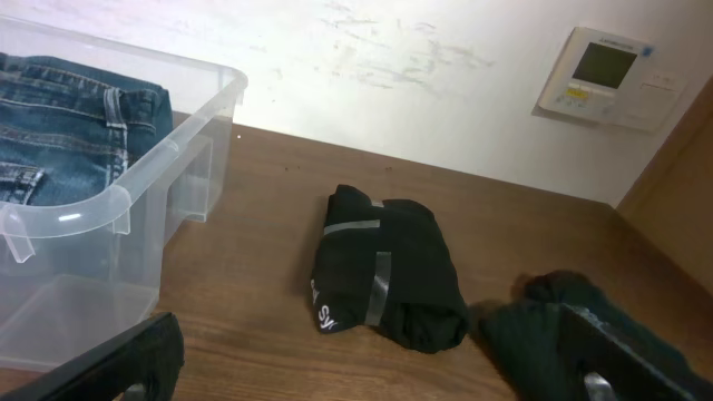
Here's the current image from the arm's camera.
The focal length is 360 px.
After turning this image 90 degrees to the left, is the container @ 82,246 in the bottom or top half? bottom
If you guide a person facing the camera toward the container @ 82,246 by clock directions, with 12 straight ahead, is it closer to 9 o'clock or 3 o'clock? 3 o'clock
